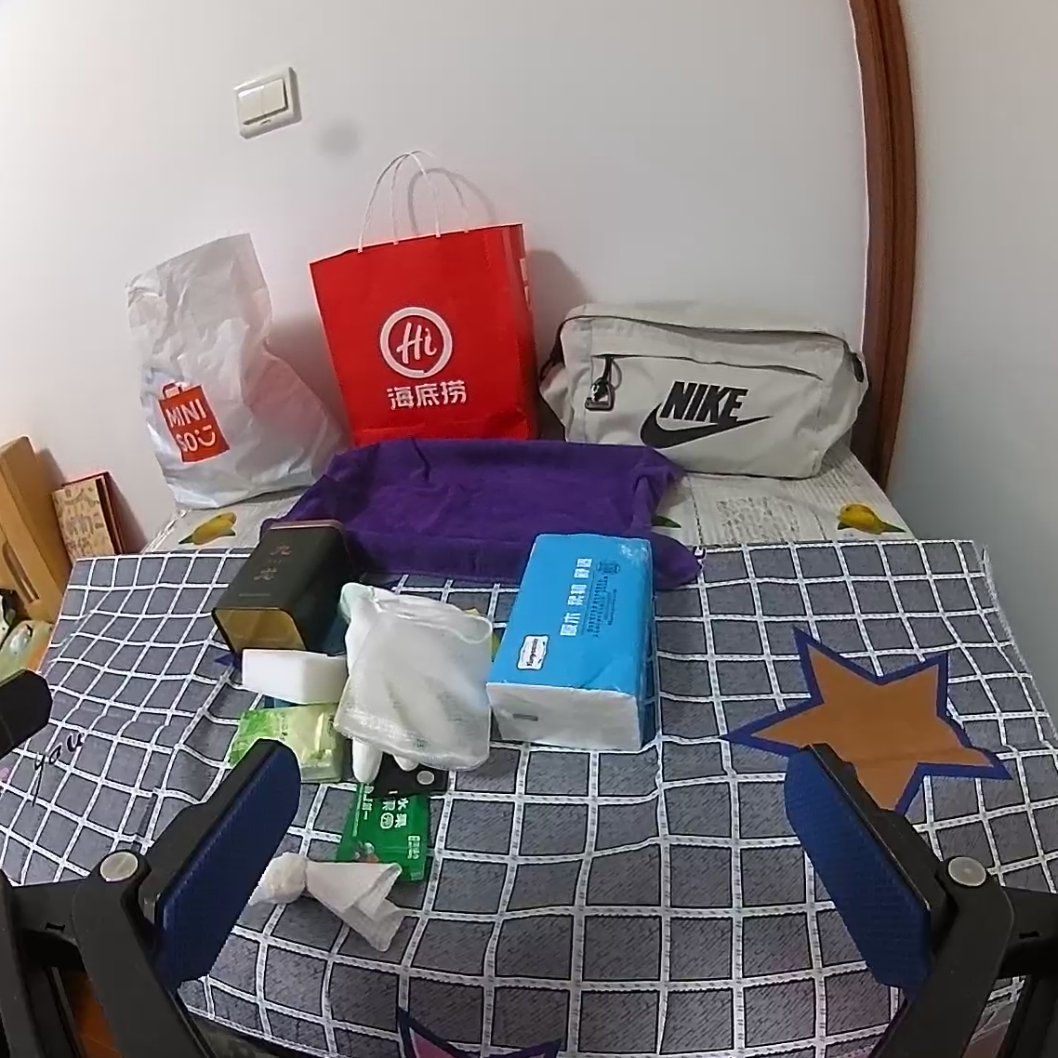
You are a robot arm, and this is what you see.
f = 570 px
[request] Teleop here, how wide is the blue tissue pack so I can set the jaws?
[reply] Probably around 9.1 centimeters.
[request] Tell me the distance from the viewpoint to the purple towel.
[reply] 58.5 centimeters from the camera.
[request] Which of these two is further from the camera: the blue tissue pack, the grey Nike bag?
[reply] The grey Nike bag.
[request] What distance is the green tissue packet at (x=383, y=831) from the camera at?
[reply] It's 30.5 centimeters away.
